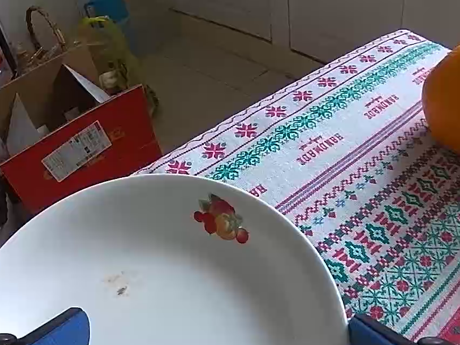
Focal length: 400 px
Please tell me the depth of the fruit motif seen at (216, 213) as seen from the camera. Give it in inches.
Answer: Depth: 7.4 in.
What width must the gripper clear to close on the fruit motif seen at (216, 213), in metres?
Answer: roughly 0.016 m
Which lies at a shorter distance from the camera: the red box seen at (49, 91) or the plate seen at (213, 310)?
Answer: The plate is closer.
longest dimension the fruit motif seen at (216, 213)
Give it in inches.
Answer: 1.1 in or so.
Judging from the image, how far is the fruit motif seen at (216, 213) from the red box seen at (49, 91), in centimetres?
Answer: About 88.5 cm, straight-line.
